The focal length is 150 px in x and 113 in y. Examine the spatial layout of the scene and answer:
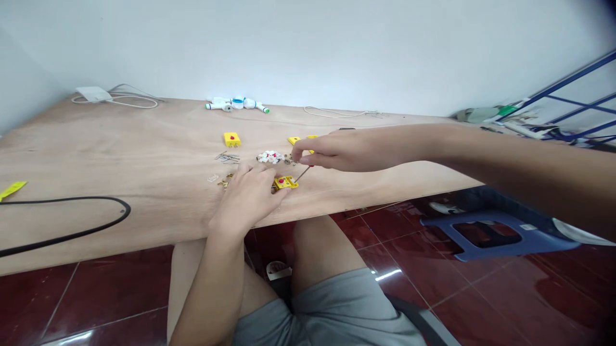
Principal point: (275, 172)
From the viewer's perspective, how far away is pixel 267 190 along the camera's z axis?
0.22 meters

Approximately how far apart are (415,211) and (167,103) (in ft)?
6.54

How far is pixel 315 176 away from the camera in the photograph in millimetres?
356

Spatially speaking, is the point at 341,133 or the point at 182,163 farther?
the point at 182,163

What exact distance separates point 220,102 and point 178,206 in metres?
0.45

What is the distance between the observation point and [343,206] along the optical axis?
0.980 feet

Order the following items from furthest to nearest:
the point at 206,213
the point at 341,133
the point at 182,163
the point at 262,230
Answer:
the point at 262,230 → the point at 182,163 → the point at 206,213 → the point at 341,133

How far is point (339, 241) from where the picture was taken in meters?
0.44

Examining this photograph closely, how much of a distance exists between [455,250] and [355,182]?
5.041 ft

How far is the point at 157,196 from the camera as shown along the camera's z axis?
257mm

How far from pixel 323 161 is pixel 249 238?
116.6cm

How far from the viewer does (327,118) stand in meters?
0.60

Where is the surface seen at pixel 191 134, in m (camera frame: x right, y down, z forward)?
(-0.220, -0.131, 0.398)

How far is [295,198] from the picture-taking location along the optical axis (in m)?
0.30

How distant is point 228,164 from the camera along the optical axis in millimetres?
331

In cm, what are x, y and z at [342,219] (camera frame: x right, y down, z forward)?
(45.5, 42.1, 101.5)

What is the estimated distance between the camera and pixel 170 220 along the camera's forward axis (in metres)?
0.23

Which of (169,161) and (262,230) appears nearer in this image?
(169,161)

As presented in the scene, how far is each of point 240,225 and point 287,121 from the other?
475 millimetres

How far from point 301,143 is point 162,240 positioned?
0.858ft

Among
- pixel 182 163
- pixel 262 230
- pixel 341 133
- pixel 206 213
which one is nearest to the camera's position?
pixel 341 133

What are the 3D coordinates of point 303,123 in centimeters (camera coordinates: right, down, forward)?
(10.1, -22.6, 53.6)
